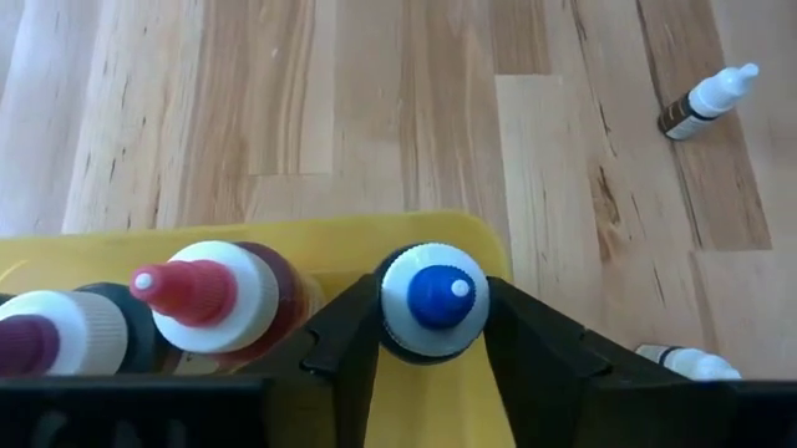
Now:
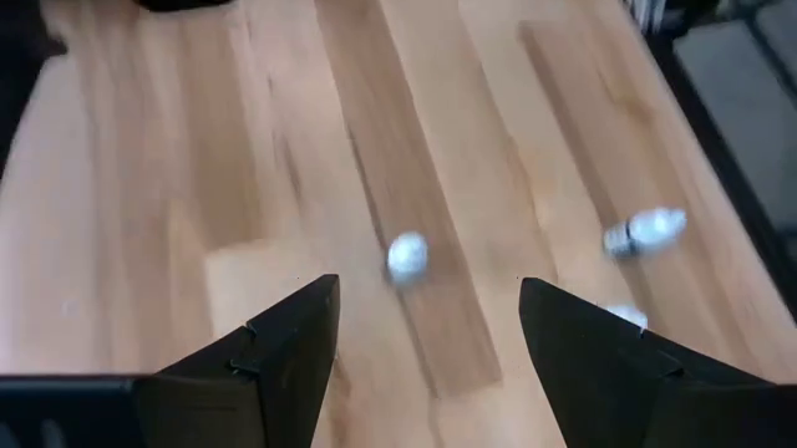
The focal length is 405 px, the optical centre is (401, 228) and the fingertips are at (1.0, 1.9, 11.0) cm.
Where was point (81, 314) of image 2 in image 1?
[391, 101]
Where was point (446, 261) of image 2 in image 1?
[723, 126]
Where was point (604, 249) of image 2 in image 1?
out of view
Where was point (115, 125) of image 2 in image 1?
out of view
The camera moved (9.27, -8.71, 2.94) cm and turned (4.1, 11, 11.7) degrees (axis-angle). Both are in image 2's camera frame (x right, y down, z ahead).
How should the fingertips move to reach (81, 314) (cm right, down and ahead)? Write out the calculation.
In image 1: (391, 101)
Lens distortion: small
Corrected for the turn = (391, 101) rotated by (-4.1, -11, -11.7) degrees = (290, 142)
Shift in x = 290 - 81 = 209 px
Pixels from centre = 290 - 401 = -111 px
Depth = (focal length * move right - pixels from centre * move ahead) / shift = (405 * 9.27 - (-111) * 2.94) / 209 = (3754.35 - (-326.34)) / 209 = 4080.69 / 209 = 19.5 cm
Right of the camera ~ -15.7 cm
Down from the camera ~ 4.2 cm
Offset = (right, down, depth) - fingertips = (-15.7, 4.2, 19.5) - (1.0, 1.9, 11.0) = (-16.7, 2.3, 8.5) cm
If I closed now, would that point be between the fingertips? no
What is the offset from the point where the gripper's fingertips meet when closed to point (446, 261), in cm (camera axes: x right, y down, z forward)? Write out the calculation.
In image 1: (723, 126)
Lens distortion: small
Corrected for the turn = (723, 126) rotated by (-4.1, -11, -11.7) degrees = (588, 118)
Shift in y = 118 - 261 = -143 px
Pixels from centre = 118 - 228 = -110 px
Depth = (focal length * move down - pixels from centre * move ahead) / shift = (405 * (-8.71) - (-110) * 2.94) / (-143) = (-3527.55 - (-323.4)) / (-143) = -3204.15 / (-143) = 22.4 cm
Right of the camera = (x - centre x) * depth / focal length = (446 - 401) * 22.4 / 405 = 2.5 cm
Down from the camera = (y - centre y) * depth / focal length = (261 - 228) * 22.4 / 405 = 1.8 cm
Offset = (right, down, depth) - fingertips = (2.5, 1.8, 22.4) - (1.0, 1.9, 11.0) = (1.5, -0.1, 11.4) cm
If I closed now, would that point be between the fingertips? no
